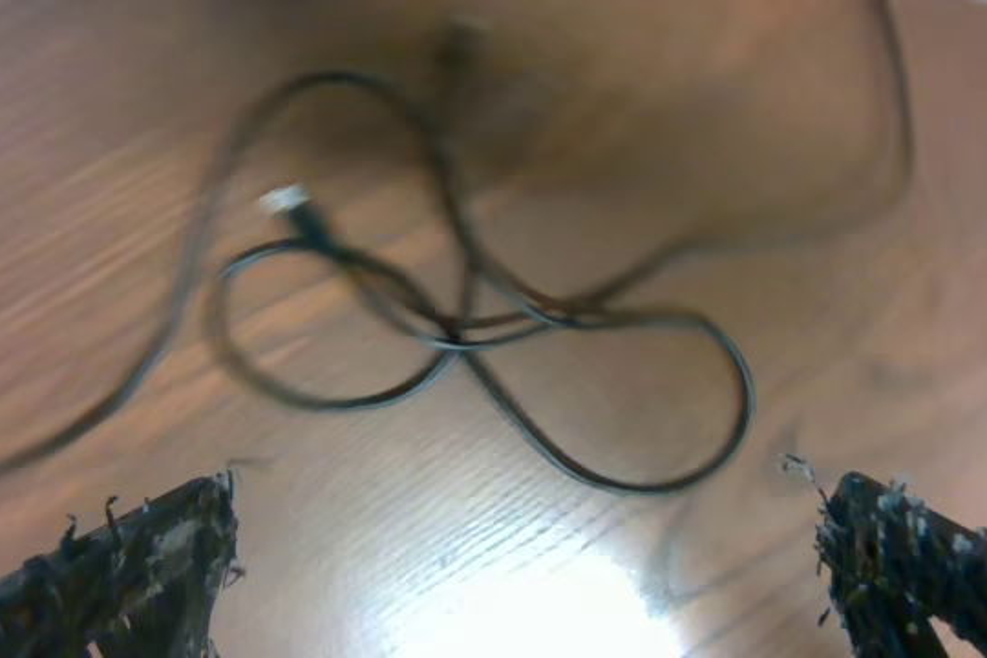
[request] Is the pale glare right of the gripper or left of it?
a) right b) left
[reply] a
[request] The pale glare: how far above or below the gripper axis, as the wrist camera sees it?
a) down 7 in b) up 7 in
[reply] a
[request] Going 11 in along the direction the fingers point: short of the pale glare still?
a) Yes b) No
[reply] b
